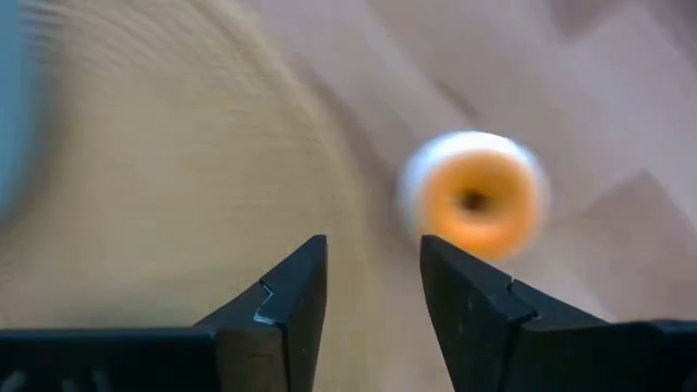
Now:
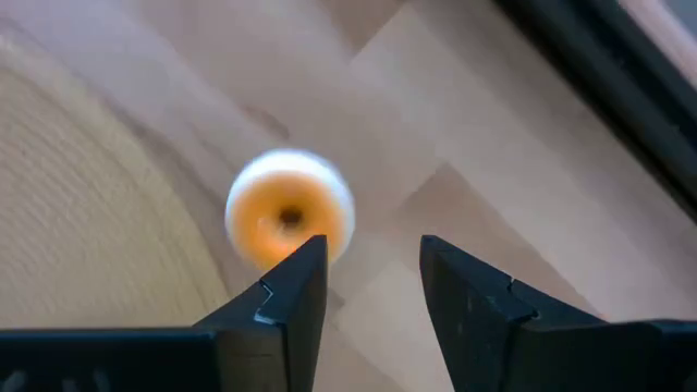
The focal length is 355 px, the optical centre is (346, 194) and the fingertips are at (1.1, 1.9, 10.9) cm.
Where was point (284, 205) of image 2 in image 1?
[477, 186]
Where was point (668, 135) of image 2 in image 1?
out of view
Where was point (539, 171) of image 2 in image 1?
out of view
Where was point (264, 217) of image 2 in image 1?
[453, 196]
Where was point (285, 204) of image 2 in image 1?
[479, 185]
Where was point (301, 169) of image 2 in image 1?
[502, 151]
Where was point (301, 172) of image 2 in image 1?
[501, 154]
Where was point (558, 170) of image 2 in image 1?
out of view
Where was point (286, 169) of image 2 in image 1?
[487, 149]
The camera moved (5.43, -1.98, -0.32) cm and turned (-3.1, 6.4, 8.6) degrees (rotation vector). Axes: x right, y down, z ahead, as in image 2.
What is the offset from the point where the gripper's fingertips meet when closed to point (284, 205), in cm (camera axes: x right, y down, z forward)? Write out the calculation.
Match in image 1: (477, 186)
Lens distortion: small
With the camera's turn undone = (477, 186) rotated by (3.1, -6.4, -8.6) degrees = (430, 151)
Shift in x = 430 − 284 = 146 px
Pixels from centre = 430 − 346 = 84 px
Depth = (focal length × move right − pixels from centre × move ahead) / shift = (355 × 5.43 − 84 × (-0.32)) / 146 = (1927.65 − (-26.88)) / 146 = 1954.53 / 146 = 13.4 cm
Right of the camera = (x − centre x) × depth / focal length = (284 − 346) × 13.4 / 355 = -2.3 cm
Down from the camera = (y − centre y) × depth / focal length = (205 − 194) × 13.4 / 355 = 0.4 cm
Offset = (right, down, depth) − fingertips = (-2.3, 0.4, 13.4) − (1.1, 1.9, 10.9) = (-3.4, -1.5, 2.5) cm
Between the fingers? no
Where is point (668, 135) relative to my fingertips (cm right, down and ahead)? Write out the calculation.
Match in image 1: out of view, so can't triangulate
Depth by eye ≈ 13.3 cm
Right of the camera ≈ 12.2 cm
Down from the camera ≈ -2.3 cm
Offset = (right, down, depth) − fingertips = (12.2, -2.3, 13.3) − (1.1, 1.9, 10.9) = (11.1, -4.2, 2.4) cm
Between the fingers? no
